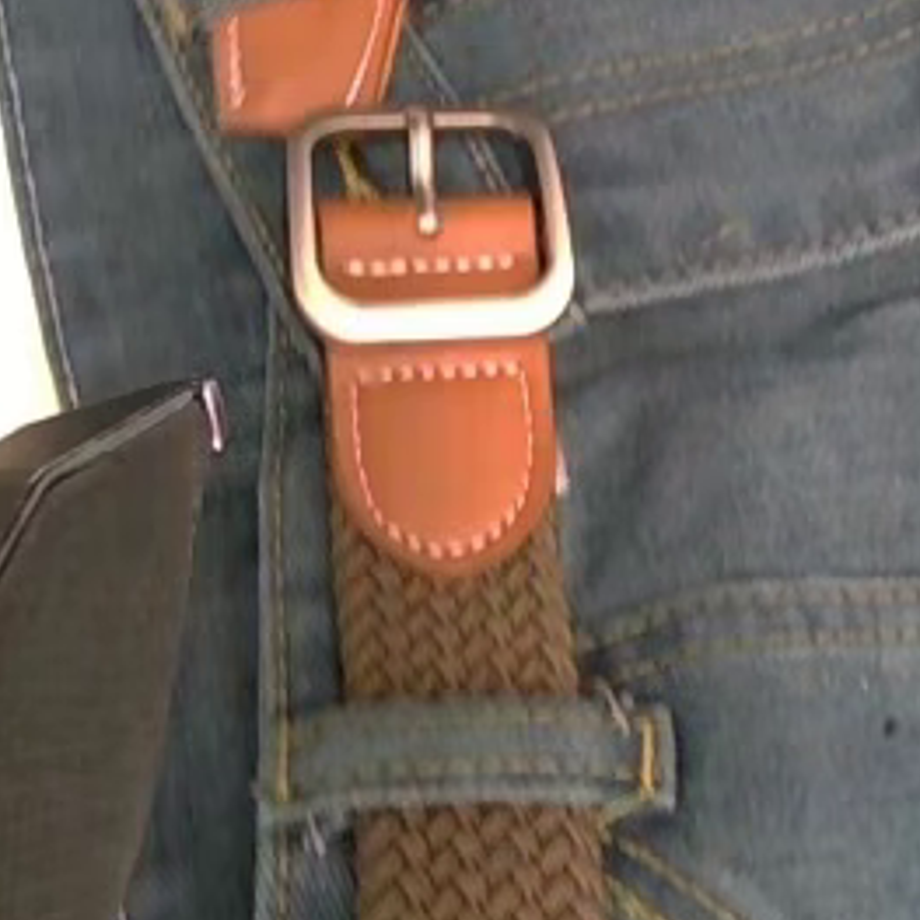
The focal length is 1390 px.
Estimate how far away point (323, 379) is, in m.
0.197
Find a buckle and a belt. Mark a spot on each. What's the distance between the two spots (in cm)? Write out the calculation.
Buckle: pixel (526, 313), depth ~ 19.3 cm
Belt: pixel (435, 295), depth ~ 19.3 cm
Offset in the image plane ~ 1.3 cm
Depth offset = 19.3 - 19.3 = 0.0 cm
Total distance = sqrt(offset in the image plane**2 + depth offset**2) = sqrt(1.3**2 + 0.0**2) = 1.3 cm
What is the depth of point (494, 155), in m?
0.214
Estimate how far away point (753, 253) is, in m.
0.226
